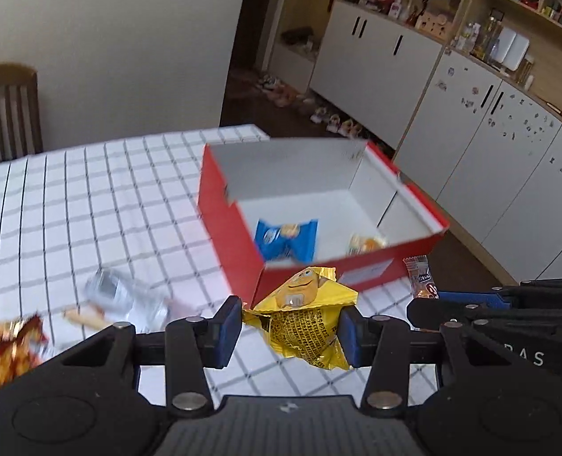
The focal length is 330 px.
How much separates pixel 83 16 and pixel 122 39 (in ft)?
0.59

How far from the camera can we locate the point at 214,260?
0.42 meters

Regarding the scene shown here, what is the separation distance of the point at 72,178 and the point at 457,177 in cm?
191.6

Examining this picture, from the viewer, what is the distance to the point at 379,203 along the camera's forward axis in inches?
20.94

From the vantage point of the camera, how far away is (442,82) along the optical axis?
1662 millimetres

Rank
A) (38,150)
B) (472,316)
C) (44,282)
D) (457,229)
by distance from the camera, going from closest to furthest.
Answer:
(472,316), (44,282), (38,150), (457,229)

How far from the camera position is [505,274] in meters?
1.63

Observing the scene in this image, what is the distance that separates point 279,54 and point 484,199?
2195 mm

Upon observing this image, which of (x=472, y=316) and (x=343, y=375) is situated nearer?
(x=472, y=316)

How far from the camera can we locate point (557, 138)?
1205mm

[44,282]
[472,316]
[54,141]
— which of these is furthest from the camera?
[54,141]

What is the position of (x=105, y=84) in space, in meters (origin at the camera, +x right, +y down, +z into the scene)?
(-0.650, -0.524, 1.021)

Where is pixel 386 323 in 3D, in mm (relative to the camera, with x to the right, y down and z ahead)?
(35, 32, 105)

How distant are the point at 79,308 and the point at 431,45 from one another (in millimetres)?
2108

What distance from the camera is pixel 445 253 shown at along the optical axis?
1745 millimetres

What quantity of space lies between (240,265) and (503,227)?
1.80 metres

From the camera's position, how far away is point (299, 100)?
2.58 meters

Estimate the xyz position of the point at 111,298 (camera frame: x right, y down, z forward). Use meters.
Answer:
(-0.184, 0.076, 0.322)

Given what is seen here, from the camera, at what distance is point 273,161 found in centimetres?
48.3

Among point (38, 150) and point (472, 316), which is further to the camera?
point (38, 150)

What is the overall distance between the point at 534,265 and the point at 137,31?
86.58 inches

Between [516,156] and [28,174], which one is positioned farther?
[516,156]

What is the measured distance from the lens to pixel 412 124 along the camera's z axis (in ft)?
6.31
